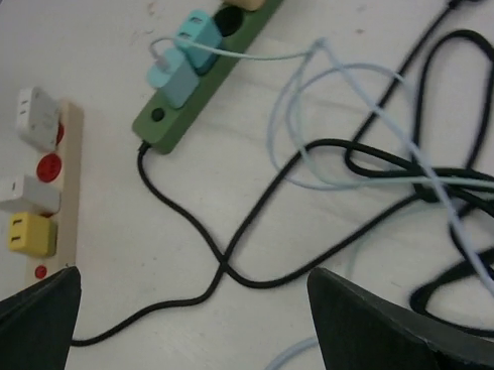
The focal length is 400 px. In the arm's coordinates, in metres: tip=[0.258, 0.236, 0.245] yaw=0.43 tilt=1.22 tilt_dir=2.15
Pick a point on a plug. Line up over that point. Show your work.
Plug: at (38, 110)
Going straight down, the gripper lands at: (291, 324)
Error right in the picture ≈ -0.245 m
Error up in the picture ≈ 0.231 m
Picture right, in the arm's axes = (cos(yaw), sin(yaw)) = (cos(0.43), sin(0.43)) = (0.909, 0.417)
Picture up, in the arm's axes = (-sin(yaw), cos(yaw)) = (-0.417, 0.909)
Move = error right × picture right + error up × picture up = -0.245 × (0.909, 0.417) + 0.231 × (-0.417, 0.909) = (-0.319, 0.108) m
Goal = tip + move = (0.258, 0.236) + (-0.319, 0.108) = (-0.061, 0.344) m
Length of the move = √((-0.319)² + 0.108²) = 0.337 m
Lined up before the move (within 0.02 m)? 0.337 ≥ 0.02, so no
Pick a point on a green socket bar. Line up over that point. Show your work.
Green socket bar: at (161, 125)
Going straight down, the gripper lands at: (291, 324)
Error right in the picture ≈ -0.115 m
Error up in the picture ≈ 0.208 m
Picture right, in the arm's axes = (cos(yaw), sin(yaw)) = (cos(0.43), sin(0.43)) = (0.909, 0.417)
Picture up, in the arm's axes = (-sin(yaw), cos(yaw)) = (-0.417, 0.909)
Move = error right × picture right + error up × picture up = -0.115 × (0.909, 0.417) + 0.208 × (-0.417, 0.909) = (-0.191, 0.141) m
Goal = tip + move = (0.258, 0.236) + (-0.191, 0.141) = (0.067, 0.377) m
Length of the move = √((-0.191)² + 0.141²) = 0.237 m
Lined up before the move (within 0.02 m)? 0.237 ≥ 0.02, so no
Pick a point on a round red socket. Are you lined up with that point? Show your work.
Round red socket: at (49, 167)
Going straight down, the gripper lands at: (291, 324)
Error right in the picture ≈ -0.260 m
Error up in the picture ≈ 0.184 m
Picture right, in the arm's axes = (cos(yaw), sin(yaw)) = (cos(0.43), sin(0.43)) = (0.909, 0.417)
Picture up, in the arm's axes = (-sin(yaw), cos(yaw)) = (-0.417, 0.909)
Move = error right × picture right + error up × picture up = -0.260 × (0.909, 0.417) + 0.184 × (-0.417, 0.909) = (-0.313, 0.059) m
Goal = tip + move = (0.258, 0.236) + (-0.313, 0.059) = (-0.055, 0.295) m
Length of the move = √((-0.313)² + 0.059²) = 0.319 m
Lined up (within 0.02 m)? 0.319 ≥ 0.02, so no
